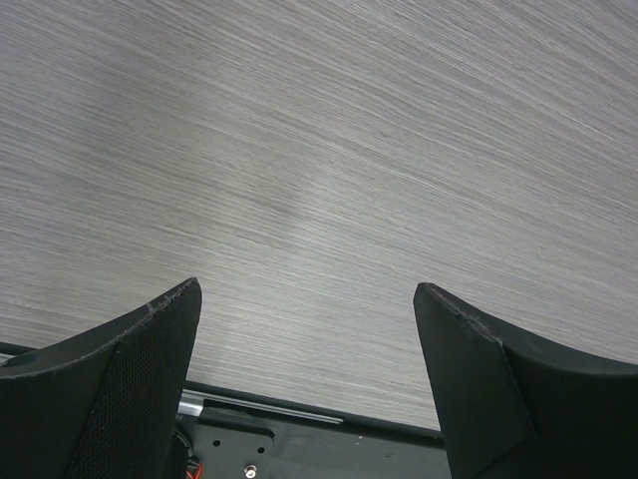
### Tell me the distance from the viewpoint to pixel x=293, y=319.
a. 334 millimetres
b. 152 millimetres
a

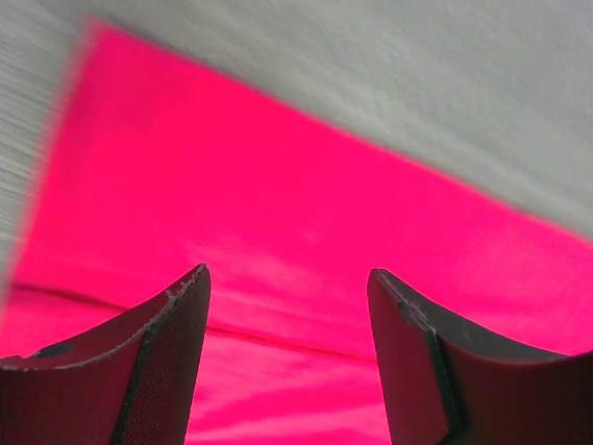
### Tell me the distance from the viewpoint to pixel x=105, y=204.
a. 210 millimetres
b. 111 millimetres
a

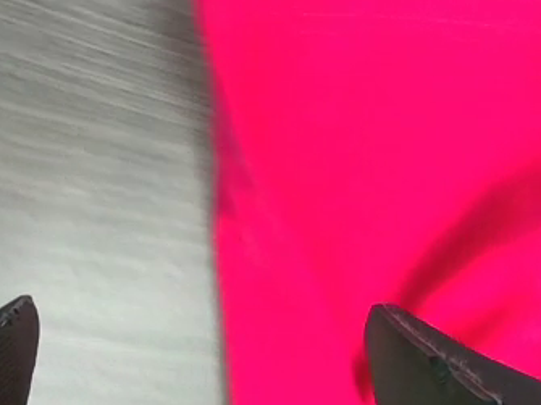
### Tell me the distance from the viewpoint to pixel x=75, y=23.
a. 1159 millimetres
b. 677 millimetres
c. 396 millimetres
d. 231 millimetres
d

